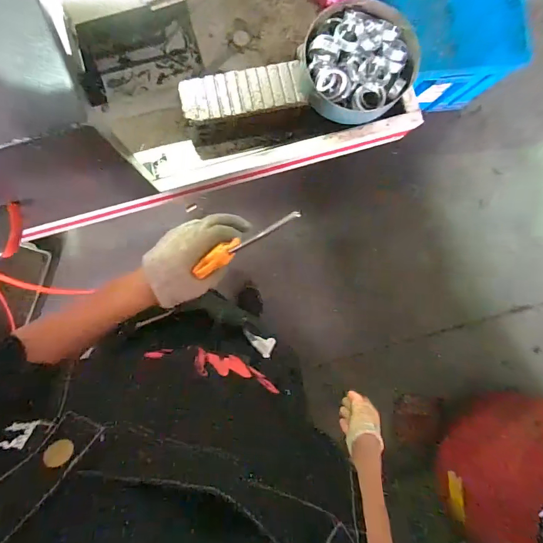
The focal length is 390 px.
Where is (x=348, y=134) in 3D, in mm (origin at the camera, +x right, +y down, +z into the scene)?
(140, -257, 723)

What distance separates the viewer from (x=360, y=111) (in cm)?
68.3

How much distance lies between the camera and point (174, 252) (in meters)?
0.433

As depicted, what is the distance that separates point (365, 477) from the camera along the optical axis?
650 millimetres

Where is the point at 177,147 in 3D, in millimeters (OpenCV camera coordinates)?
(-204, -269, 817)

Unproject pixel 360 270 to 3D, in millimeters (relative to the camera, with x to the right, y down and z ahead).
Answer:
(408, -16, 1866)

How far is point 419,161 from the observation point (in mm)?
1617

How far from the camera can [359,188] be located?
1.755 meters

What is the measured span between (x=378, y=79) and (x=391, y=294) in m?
1.318

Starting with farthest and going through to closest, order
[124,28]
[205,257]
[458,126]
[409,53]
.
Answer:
[458,126], [124,28], [409,53], [205,257]

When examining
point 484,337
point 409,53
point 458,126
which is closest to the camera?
point 409,53

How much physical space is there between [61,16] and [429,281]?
161.9 centimetres

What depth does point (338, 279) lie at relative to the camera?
190.1cm

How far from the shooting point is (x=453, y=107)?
57.35 inches

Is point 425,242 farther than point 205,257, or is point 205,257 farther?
point 425,242

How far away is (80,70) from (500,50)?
1.302 meters

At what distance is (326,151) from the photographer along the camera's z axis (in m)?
0.730

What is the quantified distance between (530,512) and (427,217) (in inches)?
40.02

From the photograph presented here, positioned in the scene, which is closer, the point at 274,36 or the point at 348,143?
the point at 348,143

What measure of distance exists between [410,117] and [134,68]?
1.949ft

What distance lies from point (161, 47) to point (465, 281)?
4.734ft

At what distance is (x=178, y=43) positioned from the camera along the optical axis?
2.738ft
